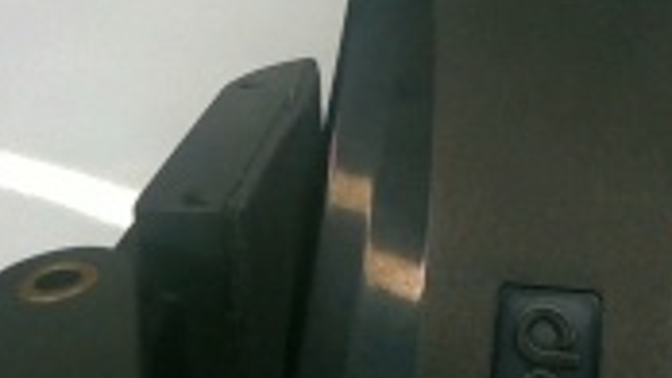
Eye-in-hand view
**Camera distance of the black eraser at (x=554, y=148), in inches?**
3.1 in or so.

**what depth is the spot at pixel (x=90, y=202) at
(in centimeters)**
17.0 cm, roughly.

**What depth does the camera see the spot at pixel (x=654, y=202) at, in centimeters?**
Maybe 7.6 cm.

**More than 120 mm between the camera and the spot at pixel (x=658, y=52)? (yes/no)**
No

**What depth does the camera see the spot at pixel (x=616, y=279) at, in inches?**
Its depth is about 2.9 in.

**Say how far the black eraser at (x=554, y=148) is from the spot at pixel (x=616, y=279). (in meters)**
They're about 0.014 m apart.

